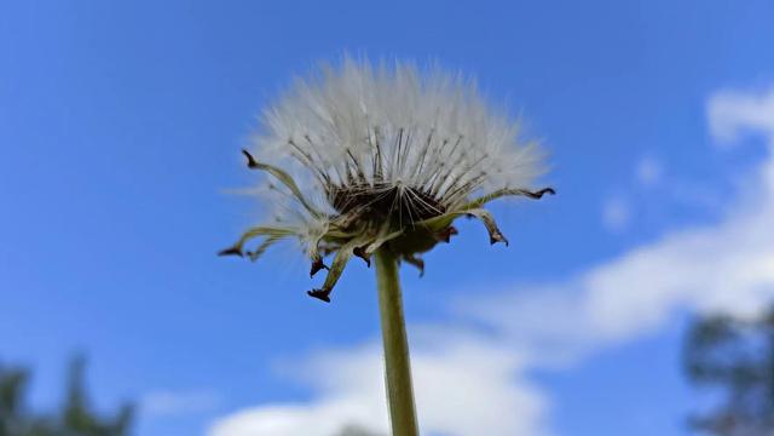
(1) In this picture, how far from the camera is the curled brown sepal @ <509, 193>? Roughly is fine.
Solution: The camera is separated from the curled brown sepal @ <509, 193> by 168 mm.
